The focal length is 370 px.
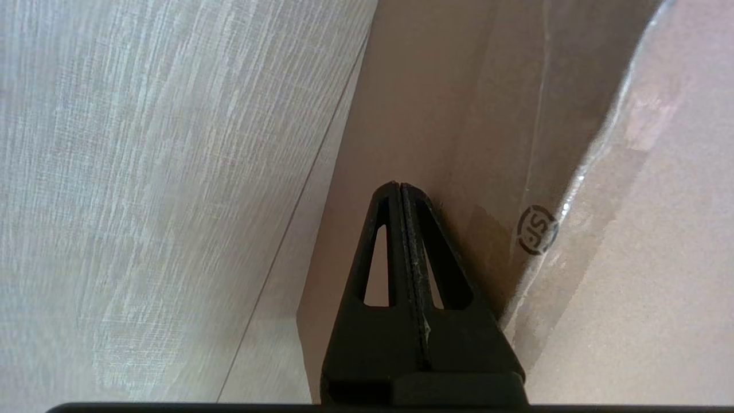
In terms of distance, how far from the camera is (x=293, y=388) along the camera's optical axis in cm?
37.9

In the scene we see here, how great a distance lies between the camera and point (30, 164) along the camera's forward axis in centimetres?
18.6

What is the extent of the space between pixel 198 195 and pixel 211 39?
0.299 feet

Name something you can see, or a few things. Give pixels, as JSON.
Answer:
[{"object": "small round printed stamp", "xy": [537, 230]}]

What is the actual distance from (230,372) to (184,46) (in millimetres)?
272

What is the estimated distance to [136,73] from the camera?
0.182m

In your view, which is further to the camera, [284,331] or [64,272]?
[284,331]

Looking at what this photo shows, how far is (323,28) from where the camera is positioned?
20.1 centimetres

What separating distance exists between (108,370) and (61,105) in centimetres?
20.3

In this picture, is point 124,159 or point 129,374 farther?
point 129,374

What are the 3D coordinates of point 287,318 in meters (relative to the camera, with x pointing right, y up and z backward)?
(-0.068, -0.091, -0.319)

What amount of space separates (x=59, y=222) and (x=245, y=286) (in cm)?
12.1

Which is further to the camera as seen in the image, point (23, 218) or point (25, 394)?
point (25, 394)

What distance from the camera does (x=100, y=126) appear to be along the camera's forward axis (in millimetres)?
189

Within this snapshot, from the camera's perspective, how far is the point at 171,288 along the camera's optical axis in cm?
25.9

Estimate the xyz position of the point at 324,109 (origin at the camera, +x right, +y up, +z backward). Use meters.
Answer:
(-0.026, 0.062, -0.226)

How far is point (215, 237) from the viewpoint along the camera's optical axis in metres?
0.249

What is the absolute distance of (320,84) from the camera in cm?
21.7
